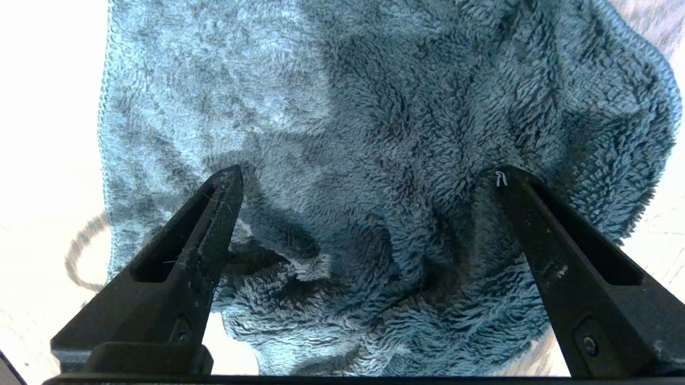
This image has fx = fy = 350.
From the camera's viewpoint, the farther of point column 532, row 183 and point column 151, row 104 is point column 151, row 104.
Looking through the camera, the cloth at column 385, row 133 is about 9.5 cm away.
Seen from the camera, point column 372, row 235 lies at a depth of 10.7 cm.
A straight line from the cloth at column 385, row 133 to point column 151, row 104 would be 8.8 cm long.
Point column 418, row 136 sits 9.4 cm from the camera.
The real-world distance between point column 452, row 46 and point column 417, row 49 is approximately 0.9 cm.
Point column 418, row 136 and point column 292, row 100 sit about 3.5 cm from each other.
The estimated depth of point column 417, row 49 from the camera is 8.8 cm.
